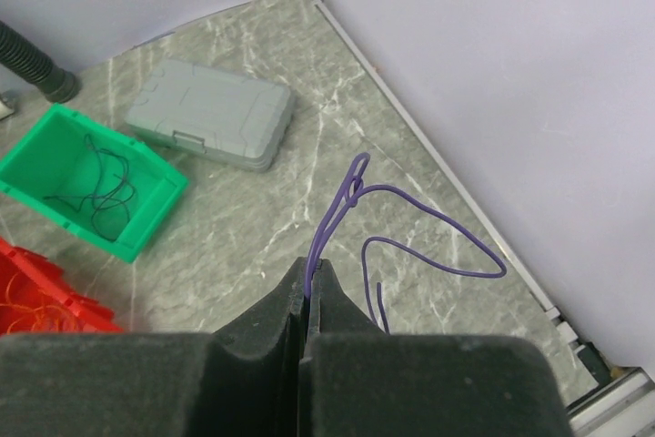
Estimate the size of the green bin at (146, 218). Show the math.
True size ≈ 18.7 cm
Endpoints: (23, 138), (162, 220)
Size in the image = √((162 - 23)² + (220 - 138)²) = 161 px
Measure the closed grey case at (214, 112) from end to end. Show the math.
True size ≈ 20.0 cm
Endpoints: (139, 92), (285, 132)
Size in the image = √((285 - 139)² + (132 - 92)²) = 151 px
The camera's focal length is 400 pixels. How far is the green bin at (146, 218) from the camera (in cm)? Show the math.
Distance from the camera = focal length · true size / size in the image = 400 · 18.7 / 161 = 46.5 cm
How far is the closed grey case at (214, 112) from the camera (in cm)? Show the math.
Distance from the camera = focal length · true size / size in the image = 400 · 20.0 / 151 = 53.0 cm
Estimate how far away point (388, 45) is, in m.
0.562
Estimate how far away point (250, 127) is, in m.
0.489
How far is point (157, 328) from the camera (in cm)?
44.6
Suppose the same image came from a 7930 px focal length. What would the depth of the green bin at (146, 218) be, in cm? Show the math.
Distance from the camera = focal length · true size / size in the image = 7930 · 18.7 / 161 = 921.1 cm
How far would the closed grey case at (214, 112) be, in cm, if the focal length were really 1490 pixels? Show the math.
Distance from the camera = focal length · true size / size in the image = 1490 · 20.0 / 151 = 197.4 cm
